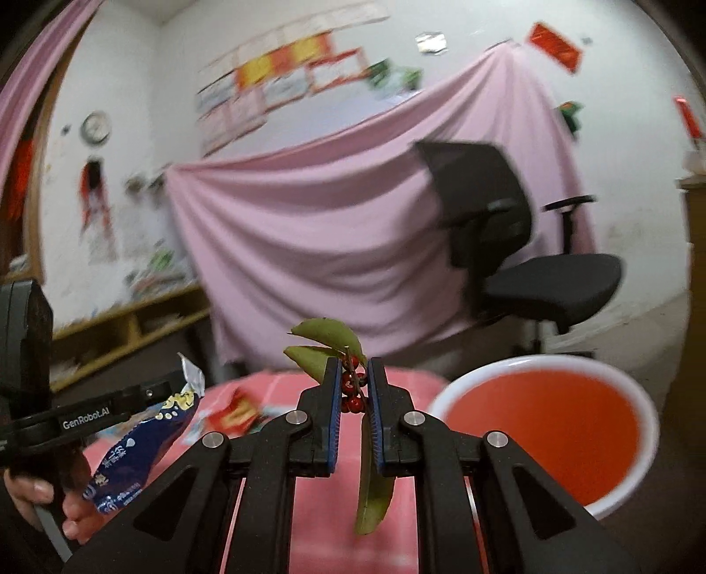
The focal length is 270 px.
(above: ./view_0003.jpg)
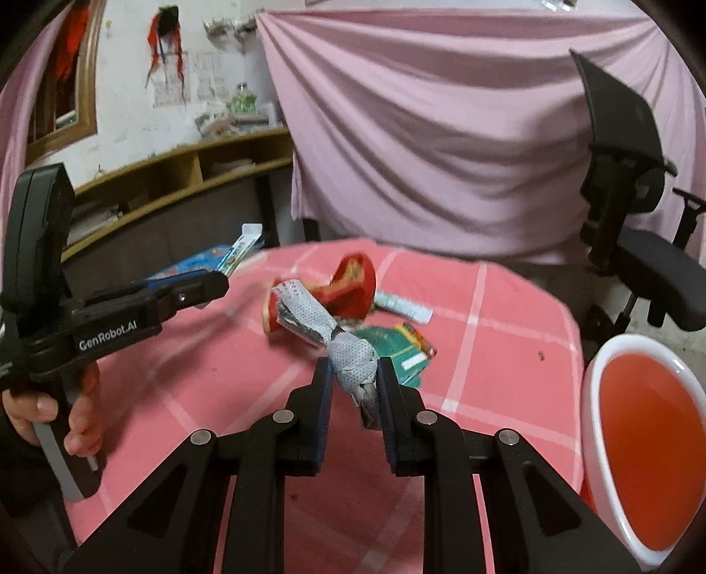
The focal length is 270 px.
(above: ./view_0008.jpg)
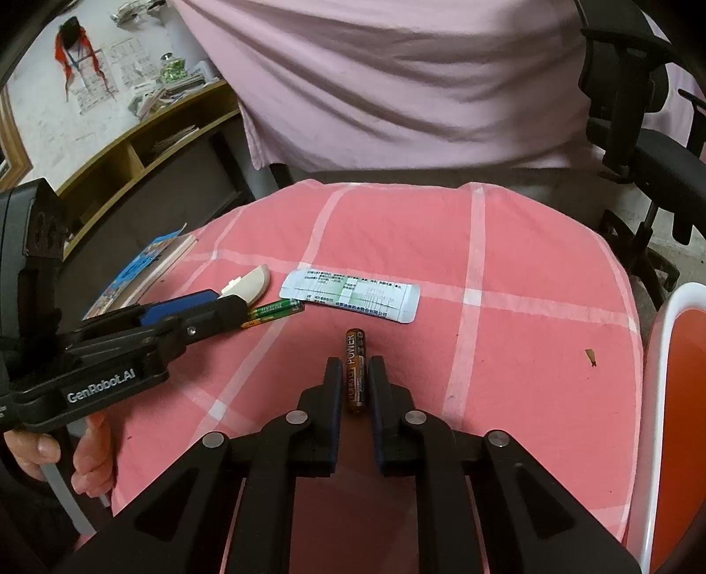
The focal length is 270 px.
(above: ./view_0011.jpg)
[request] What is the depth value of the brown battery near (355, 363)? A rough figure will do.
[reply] 12 cm
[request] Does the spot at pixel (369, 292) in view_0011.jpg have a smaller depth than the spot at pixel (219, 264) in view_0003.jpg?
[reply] yes
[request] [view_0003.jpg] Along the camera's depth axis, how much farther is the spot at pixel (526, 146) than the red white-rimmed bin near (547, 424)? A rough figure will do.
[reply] 56 cm
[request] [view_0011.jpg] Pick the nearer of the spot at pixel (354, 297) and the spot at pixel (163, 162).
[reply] the spot at pixel (354, 297)
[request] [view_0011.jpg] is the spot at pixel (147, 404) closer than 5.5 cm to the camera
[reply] no
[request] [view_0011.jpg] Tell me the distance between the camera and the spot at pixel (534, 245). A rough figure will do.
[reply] 13 cm
